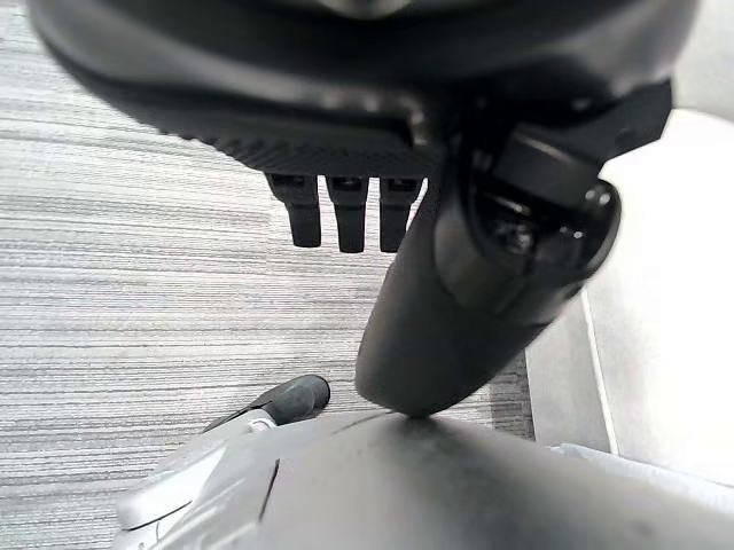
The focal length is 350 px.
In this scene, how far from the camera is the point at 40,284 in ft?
1.774

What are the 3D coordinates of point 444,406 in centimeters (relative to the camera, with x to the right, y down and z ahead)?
(1.6, 3.2, 9.3)

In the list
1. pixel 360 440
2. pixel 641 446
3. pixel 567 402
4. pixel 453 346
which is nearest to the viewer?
pixel 453 346

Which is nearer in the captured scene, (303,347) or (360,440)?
(360,440)

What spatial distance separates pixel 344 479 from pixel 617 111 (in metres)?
0.088

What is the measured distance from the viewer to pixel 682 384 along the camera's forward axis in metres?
0.336

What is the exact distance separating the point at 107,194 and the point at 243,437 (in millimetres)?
553

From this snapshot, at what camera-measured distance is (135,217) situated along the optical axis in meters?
0.590

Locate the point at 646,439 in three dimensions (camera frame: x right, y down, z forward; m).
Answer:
(0.256, 0.147, 0.339)

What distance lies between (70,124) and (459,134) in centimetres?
82.7

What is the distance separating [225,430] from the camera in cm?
35.5

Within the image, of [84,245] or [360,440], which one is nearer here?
[360,440]

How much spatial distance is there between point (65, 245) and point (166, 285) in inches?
6.60

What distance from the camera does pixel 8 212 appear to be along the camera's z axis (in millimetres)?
549

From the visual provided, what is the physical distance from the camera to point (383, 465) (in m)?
0.079

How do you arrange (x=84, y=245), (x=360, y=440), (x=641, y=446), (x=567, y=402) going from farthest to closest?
(x=84, y=245), (x=567, y=402), (x=641, y=446), (x=360, y=440)

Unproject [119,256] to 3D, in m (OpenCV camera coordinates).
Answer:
(-0.433, -0.053, 0.572)

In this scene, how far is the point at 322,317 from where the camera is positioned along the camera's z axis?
0.613 m

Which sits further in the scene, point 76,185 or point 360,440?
point 76,185

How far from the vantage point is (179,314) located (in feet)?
1.872

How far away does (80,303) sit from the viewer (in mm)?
548

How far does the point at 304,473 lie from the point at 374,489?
32 mm

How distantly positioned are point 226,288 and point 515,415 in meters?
0.561
